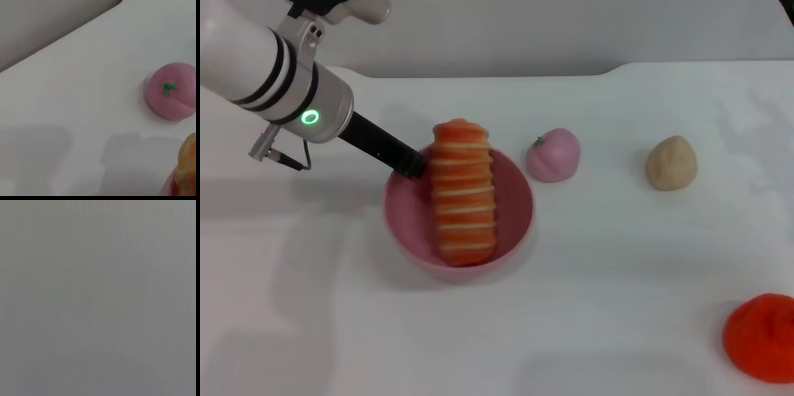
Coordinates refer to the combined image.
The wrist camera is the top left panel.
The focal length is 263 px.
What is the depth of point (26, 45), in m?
0.35
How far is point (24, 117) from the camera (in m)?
0.29
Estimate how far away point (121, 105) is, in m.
0.31
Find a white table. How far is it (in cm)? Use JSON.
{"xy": [66, 103], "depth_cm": 30.4}
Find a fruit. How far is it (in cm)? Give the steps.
Location: (176, 90)
Opposite edges: (157, 114), (194, 67)
Size in pixels = √((194 - 157)² + (114 - 67)²) = 60 px
True size ≈ 6.5 cm
Depth = focal length · true size / size in pixels = 263 · 6.5 / 60 = 28.5 cm
